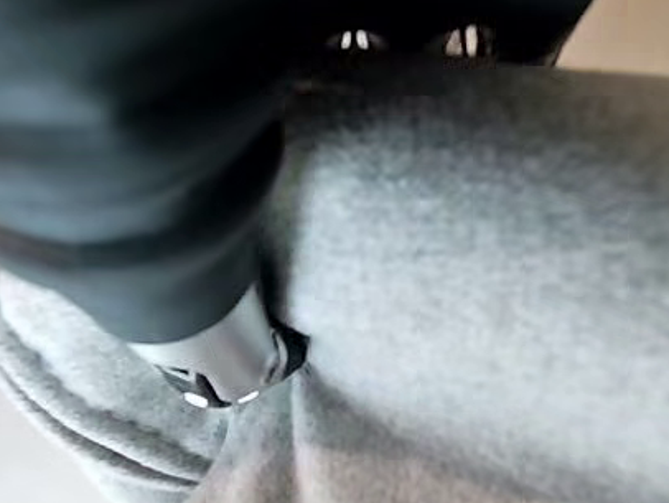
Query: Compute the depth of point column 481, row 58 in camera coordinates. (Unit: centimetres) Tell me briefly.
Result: Estimated at 8.3 centimetres.
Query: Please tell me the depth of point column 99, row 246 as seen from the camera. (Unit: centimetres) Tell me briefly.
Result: Roughly 6.5 centimetres from the viewpoint.
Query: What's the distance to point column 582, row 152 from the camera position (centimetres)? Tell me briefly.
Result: Depth: 7.7 centimetres.
